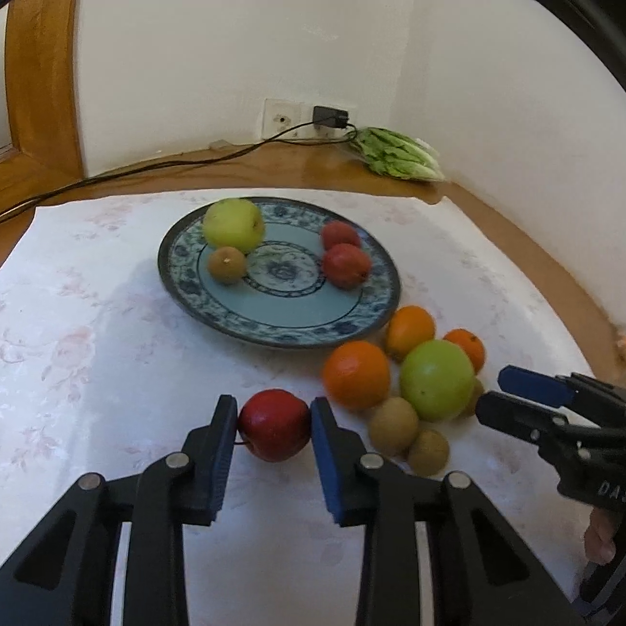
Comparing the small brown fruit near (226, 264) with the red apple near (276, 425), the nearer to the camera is the red apple.
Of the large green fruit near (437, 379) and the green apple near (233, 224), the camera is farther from the green apple.
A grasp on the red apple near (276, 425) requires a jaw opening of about 3 centimetres.
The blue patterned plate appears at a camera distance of 18 centimetres.
